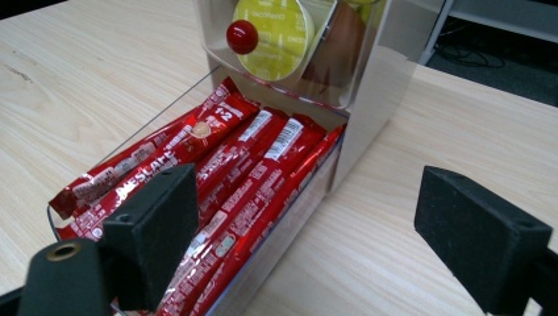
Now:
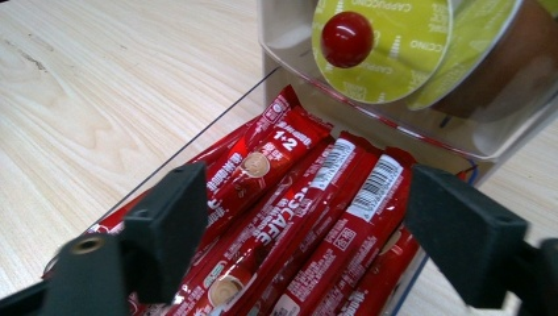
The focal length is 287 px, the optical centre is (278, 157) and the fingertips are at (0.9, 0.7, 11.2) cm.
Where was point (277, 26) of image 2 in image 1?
[213, 34]
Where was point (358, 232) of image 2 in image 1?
[269, 167]
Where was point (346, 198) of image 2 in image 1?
[264, 147]
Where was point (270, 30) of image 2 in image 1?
[209, 36]
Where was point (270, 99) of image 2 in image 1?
[215, 89]
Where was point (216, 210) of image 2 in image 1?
[171, 159]
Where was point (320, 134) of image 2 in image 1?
[250, 110]
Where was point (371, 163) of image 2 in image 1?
[282, 124]
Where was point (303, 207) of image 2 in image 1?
[232, 154]
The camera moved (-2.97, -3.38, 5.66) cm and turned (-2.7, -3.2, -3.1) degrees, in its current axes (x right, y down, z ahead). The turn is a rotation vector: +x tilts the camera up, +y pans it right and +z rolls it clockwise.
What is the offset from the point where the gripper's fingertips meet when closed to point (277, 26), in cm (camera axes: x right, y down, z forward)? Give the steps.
In image 1: (213, 34)
Lens distortion: small
Corrected for the turn = (213, 34) rotated by (2.7, 3.2, 3.1) degrees = (236, 16)
Disparity in x = 236 - 277 = -41 px
Pixels from centre = 236 - 278 = -42 px
Depth = (focal length * move right - pixels from centre * move ahead) / disparity = (287 * (-2.97) - (-42) * 5.66) / (-41) = (-852.39 - (-237.72)) / (-41) = -614.67 / (-41) = 15.0 cm
Right of the camera = (x - centre x) * depth / focal length = (277 - 278) * 15.0 / 287 = -0.1 cm
Down from the camera = (y - centre y) * depth / focal length = (26 - 157) * 15.0 / 287 = -6.8 cm
Offset = (right, down, depth) - fingertips = (-0.1, -6.8, 15.0) - (0.9, 0.7, 11.2) = (-1.0, -7.5, 3.8) cm
Between the fingers? no
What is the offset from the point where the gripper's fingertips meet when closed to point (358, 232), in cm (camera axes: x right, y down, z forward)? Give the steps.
In image 1: (269, 167)
Lens distortion: small
Corrected for the turn = (269, 167) rotated by (2.7, 3.2, 3.1) degrees = (285, 153)
Disparity in y = 153 - 232 = -79 px
Pixels from centre = 153 - 157 = -4 px
Depth = (focal length * move down - pixels from centre * move ahead) / disparity = (287 * (-3.38) - (-4) * 5.66) / (-79) = (-970.06 - (-22.64)) / (-79) = -947.42 / (-79) = 12.0 cm
Right of the camera = (x - centre x) * depth / focal length = (358 - 278) * 12.0 / 287 = 3.3 cm
Down from the camera = (y - centre y) * depth / focal length = (232 - 157) * 12.0 / 287 = 3.1 cm
Offset = (right, down, depth) - fingertips = (3.3, 3.1, 12.0) - (0.9, 0.7, 11.2) = (2.4, 2.4, 0.8) cm
Between the fingers? no
